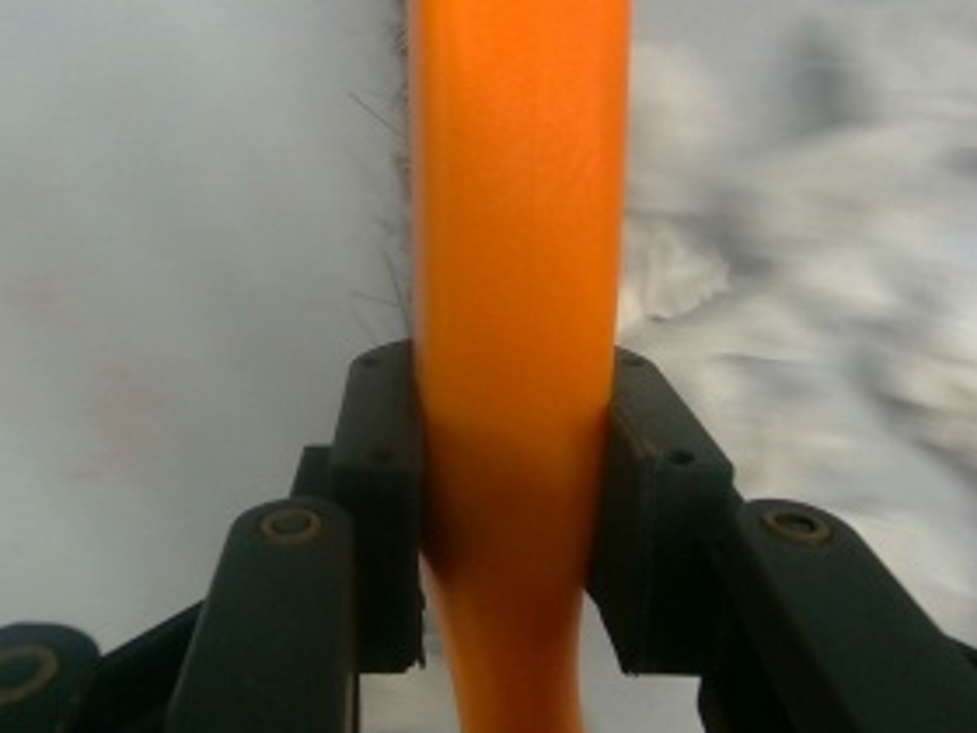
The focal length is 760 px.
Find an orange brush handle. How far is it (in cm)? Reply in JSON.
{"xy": [518, 5], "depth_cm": 7.4}
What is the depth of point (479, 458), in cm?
8.6
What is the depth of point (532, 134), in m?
0.077
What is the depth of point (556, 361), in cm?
8.3
